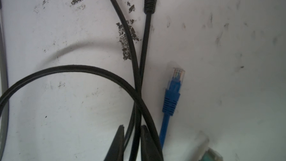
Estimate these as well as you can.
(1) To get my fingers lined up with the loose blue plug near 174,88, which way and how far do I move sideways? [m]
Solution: 0.045m to the right to line up with the loose blue plug near 174,88.
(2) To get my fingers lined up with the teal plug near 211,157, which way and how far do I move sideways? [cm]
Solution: Probably 7.5cm to the right.
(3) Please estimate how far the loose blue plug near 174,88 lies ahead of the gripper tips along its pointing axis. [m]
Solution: Something like 0.028m.
